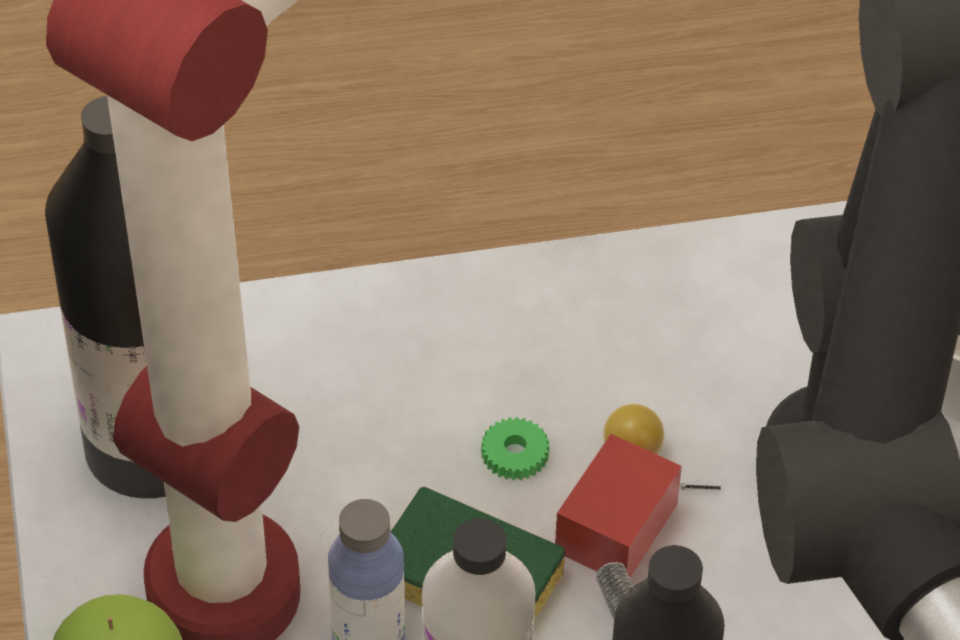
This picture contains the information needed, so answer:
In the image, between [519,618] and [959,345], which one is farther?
[959,345]

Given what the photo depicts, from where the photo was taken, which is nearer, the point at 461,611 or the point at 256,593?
the point at 461,611

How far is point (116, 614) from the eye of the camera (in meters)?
1.626

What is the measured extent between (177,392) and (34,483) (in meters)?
0.294

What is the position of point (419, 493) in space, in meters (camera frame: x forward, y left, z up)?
(1.744, 0.038, -0.110)

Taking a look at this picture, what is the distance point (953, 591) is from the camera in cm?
133.3

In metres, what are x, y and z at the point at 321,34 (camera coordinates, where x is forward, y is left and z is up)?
(3.109, 0.179, 0.323)

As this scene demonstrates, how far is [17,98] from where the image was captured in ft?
9.974

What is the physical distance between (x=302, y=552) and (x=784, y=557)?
1.493 feet

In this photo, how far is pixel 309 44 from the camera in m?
3.099

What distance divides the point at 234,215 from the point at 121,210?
53.40 inches

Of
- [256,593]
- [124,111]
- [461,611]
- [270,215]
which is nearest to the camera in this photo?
[124,111]

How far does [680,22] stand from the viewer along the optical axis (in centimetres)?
312.8

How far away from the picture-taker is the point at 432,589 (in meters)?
1.573

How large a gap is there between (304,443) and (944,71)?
58.6cm

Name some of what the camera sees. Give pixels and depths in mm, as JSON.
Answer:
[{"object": "gear", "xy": [511, 460], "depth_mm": 1781}, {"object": "block", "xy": [618, 506], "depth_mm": 1720}]

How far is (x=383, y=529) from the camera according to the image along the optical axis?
5.261 ft

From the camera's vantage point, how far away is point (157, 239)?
4.649ft
